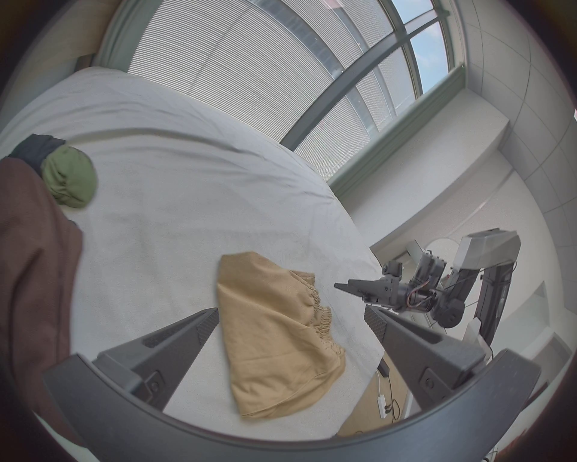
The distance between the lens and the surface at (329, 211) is 865 millimetres.
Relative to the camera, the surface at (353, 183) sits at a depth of 1836 millimetres.
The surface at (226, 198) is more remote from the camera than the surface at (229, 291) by 145 millimetres.
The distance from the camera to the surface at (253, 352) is 170 millimetres.
